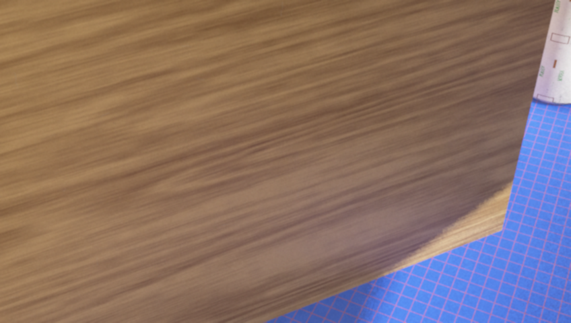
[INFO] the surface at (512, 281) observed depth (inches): 16.9
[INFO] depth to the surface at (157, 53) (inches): 10.5
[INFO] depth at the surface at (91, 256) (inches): 12.8
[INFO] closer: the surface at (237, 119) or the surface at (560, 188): surface at (237, 119)
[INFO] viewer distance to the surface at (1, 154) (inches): 10.6
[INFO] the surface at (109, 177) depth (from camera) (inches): 11.7
